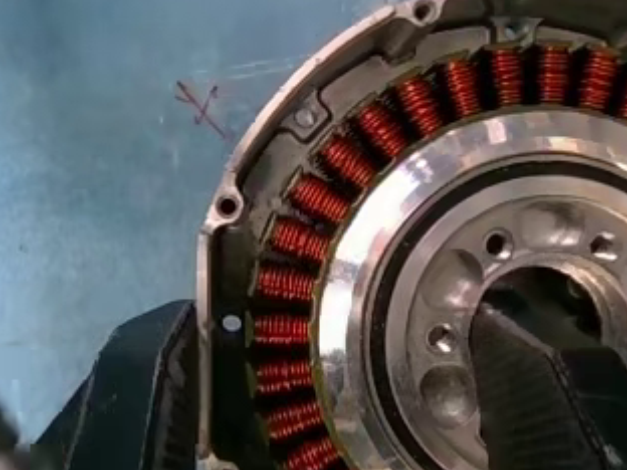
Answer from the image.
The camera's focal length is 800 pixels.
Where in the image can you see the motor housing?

<416, 111>

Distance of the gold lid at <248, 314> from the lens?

I can't find the gold lid in this picture.

